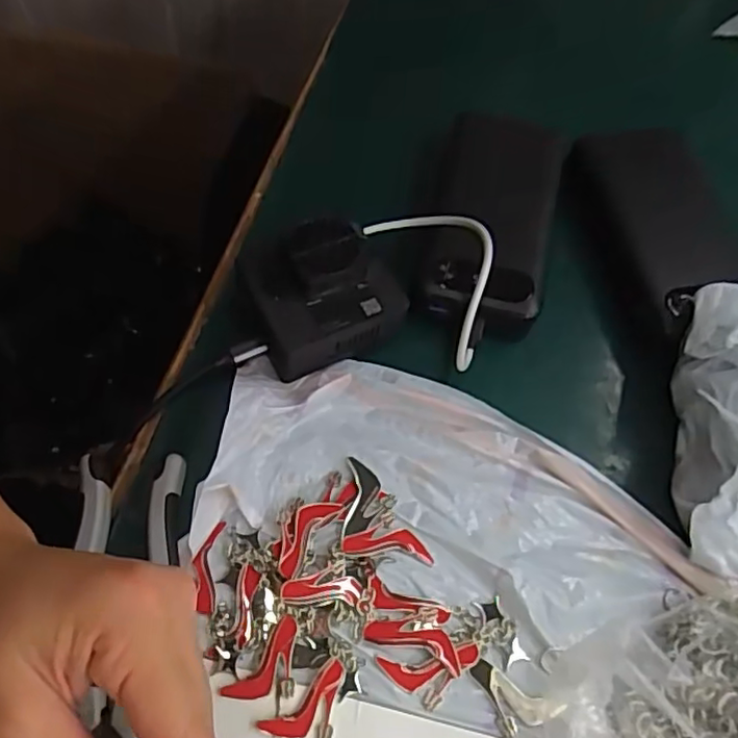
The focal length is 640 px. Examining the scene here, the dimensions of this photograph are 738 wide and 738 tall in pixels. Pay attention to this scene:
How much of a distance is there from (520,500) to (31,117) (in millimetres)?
871

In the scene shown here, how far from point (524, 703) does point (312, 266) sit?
0.787ft

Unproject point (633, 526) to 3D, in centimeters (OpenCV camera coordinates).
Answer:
(13.0, 8.4, 33.7)

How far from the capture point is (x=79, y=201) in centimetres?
93.4

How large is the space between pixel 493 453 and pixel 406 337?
8.7 centimetres

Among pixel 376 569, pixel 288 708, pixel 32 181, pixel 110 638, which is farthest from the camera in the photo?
pixel 32 181

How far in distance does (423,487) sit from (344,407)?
6.1 cm

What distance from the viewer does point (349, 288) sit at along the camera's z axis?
0.36 meters

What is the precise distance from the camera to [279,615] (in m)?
0.29

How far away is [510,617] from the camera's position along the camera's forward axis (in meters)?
0.31

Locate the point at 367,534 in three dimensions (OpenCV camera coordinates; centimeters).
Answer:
(-0.3, 8.6, 31.5)

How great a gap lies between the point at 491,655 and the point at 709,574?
0.12 m

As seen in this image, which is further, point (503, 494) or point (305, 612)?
point (503, 494)

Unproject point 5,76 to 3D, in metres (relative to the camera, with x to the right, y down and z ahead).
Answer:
(-0.489, -0.376, 0.860)

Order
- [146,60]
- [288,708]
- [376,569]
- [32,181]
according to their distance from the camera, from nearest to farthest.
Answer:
1. [288,708]
2. [376,569]
3. [146,60]
4. [32,181]

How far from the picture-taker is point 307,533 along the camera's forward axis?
0.31 m

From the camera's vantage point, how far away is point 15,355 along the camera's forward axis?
2.348 ft

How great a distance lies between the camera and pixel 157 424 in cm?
34.5

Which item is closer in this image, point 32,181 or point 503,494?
point 503,494

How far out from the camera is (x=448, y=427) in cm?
35.6

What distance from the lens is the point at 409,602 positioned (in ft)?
0.99

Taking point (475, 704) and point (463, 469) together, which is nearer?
point (475, 704)

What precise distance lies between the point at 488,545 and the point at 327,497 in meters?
0.09
